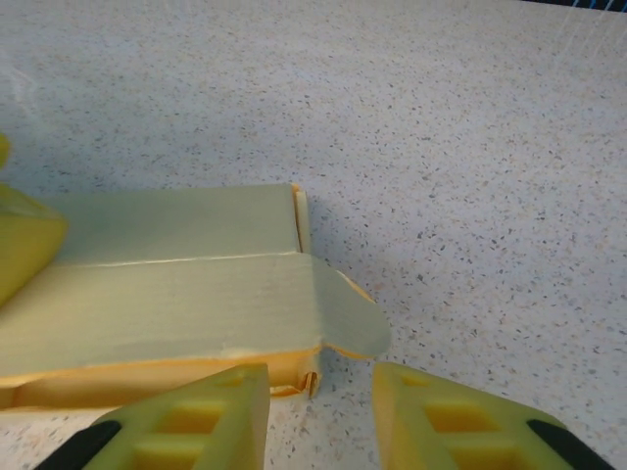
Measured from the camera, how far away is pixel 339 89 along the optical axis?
0.339 metres

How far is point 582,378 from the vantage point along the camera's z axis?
7.74 inches

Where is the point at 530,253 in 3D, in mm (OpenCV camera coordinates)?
(137, 9, 242)

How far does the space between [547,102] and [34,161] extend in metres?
0.421

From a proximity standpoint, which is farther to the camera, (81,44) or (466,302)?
(81,44)

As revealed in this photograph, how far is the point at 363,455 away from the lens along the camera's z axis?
174 millimetres

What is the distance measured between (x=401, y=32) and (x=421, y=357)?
34.7 centimetres

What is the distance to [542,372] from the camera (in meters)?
0.198

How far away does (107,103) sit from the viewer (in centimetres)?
32.2

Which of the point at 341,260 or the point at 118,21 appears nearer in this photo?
the point at 341,260

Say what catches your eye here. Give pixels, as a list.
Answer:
- box (176, 294)

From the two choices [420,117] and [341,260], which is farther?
[420,117]

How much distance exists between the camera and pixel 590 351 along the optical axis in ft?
0.674

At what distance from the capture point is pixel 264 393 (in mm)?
88

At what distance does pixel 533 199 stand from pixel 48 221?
0.923 ft

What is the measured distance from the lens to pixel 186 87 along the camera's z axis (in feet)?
1.107

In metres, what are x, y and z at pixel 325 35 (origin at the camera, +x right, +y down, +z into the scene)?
(0.011, -0.211, 0.395)

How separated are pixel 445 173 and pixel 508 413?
9.37 inches
